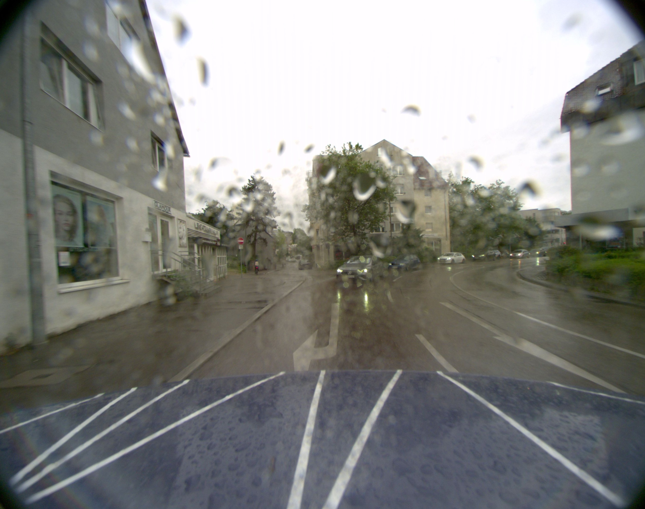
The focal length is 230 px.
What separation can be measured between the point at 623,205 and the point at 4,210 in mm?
23833

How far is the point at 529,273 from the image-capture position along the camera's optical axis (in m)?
16.7

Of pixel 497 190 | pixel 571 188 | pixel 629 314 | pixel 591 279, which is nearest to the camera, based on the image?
pixel 629 314

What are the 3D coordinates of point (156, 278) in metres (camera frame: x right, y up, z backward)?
(-6.11, -0.78, -8.26)

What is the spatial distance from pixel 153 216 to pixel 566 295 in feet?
53.8

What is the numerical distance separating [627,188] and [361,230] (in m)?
19.4

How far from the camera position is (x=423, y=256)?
2894 centimetres

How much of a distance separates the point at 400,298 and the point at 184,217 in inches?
413

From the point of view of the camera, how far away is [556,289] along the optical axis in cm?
1018

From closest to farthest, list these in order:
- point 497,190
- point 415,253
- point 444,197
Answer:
point 415,253
point 444,197
point 497,190

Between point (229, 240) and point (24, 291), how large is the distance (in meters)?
38.7

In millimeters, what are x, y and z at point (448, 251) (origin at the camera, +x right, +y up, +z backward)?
(19662, 851, -35622)

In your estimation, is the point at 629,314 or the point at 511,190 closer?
the point at 629,314

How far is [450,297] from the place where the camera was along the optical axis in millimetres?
8986

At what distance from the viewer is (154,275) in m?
8.24

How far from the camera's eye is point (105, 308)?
5.72m

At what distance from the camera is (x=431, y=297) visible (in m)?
8.73

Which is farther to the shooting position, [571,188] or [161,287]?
[571,188]

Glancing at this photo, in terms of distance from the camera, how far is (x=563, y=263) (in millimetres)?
11318

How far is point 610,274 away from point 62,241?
15.9 m

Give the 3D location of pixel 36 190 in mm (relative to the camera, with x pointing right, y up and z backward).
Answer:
(-5311, 1227, -4182)

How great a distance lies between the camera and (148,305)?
24.7ft

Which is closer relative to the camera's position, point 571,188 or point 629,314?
point 629,314
